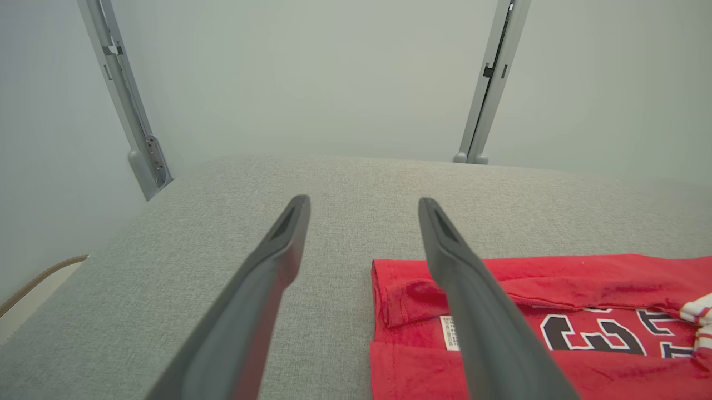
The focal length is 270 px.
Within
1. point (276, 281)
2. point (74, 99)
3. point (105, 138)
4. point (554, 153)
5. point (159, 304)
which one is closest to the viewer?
point (276, 281)

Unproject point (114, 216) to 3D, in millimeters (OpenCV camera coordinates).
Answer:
(-639, 77, 697)

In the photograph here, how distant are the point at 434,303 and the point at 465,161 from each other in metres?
0.721

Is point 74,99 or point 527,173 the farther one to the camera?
point 74,99

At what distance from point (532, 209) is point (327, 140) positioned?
2.003ft

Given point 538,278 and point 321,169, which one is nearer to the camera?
point 538,278

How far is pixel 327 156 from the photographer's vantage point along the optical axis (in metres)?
0.487

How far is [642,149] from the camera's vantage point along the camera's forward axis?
0.795m

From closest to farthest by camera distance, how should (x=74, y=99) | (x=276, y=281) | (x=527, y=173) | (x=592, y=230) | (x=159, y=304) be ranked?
(x=276, y=281), (x=159, y=304), (x=592, y=230), (x=527, y=173), (x=74, y=99)

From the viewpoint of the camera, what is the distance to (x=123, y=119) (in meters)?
0.712

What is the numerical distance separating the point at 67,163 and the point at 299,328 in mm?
685

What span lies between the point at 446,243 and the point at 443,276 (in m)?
0.010

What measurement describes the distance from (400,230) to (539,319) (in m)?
0.153

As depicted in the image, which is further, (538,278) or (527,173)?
(527,173)

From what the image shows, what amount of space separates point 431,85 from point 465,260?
2.493 feet

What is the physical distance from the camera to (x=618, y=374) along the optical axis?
18.7cm

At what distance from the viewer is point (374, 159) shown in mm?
487

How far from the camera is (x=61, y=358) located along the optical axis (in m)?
0.193

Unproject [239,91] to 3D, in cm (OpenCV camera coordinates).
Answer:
(-33.6, -28.1, 78.0)

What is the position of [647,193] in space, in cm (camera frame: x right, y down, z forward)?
(49.2, 1.0, 43.5)

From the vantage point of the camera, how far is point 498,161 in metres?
0.846

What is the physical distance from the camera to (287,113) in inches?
31.81

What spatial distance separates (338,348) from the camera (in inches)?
8.18
